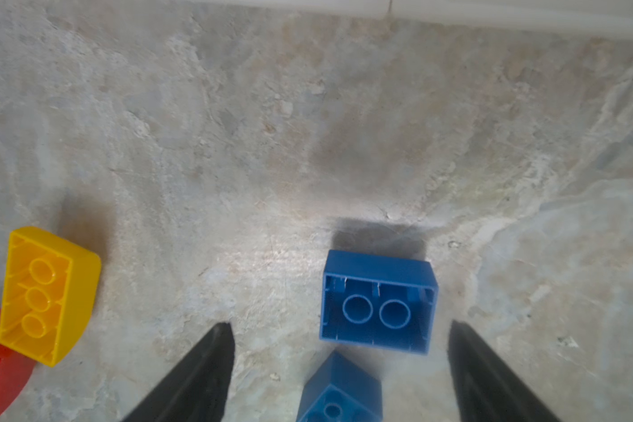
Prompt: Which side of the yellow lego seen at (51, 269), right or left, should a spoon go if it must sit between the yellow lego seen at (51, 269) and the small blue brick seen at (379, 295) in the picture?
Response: Right

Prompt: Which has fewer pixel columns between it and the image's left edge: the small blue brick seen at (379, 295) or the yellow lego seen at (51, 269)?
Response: The yellow lego

